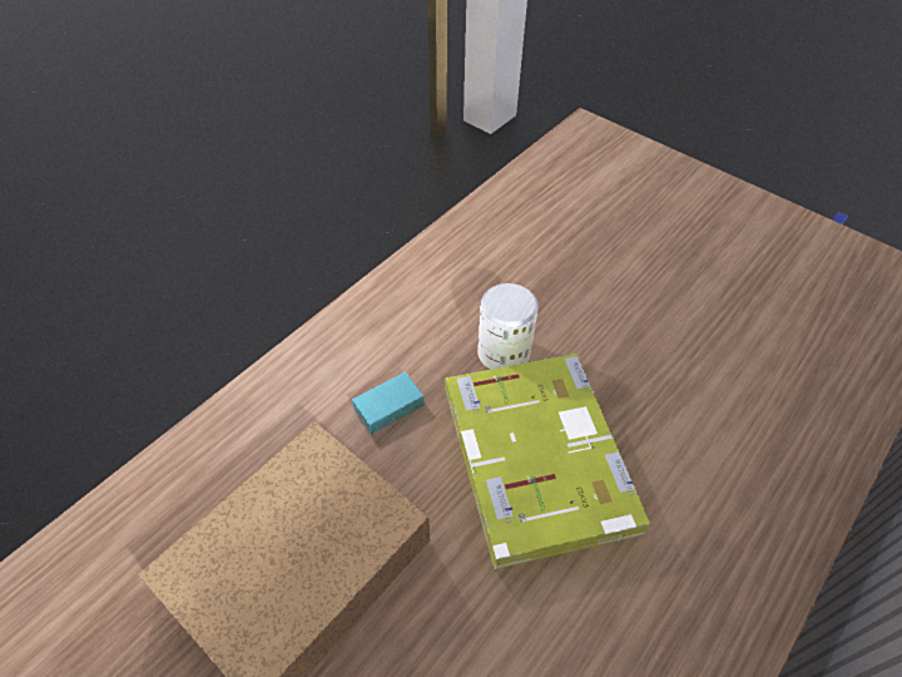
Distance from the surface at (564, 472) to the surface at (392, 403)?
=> 23.4 cm.
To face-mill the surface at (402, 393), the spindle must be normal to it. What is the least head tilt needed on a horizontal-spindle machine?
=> 90°.
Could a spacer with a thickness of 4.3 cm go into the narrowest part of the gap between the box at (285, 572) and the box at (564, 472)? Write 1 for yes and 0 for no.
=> 1
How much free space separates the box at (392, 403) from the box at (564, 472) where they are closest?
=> 3.3 cm.
